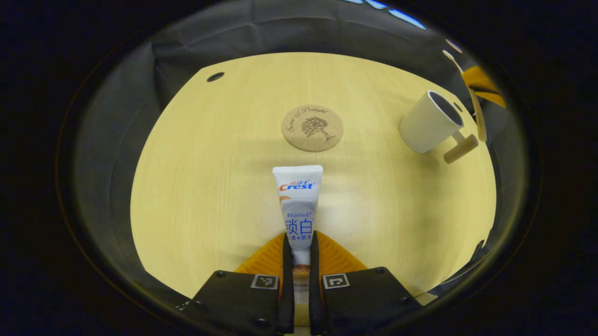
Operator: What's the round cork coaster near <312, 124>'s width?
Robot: about 0.098 m
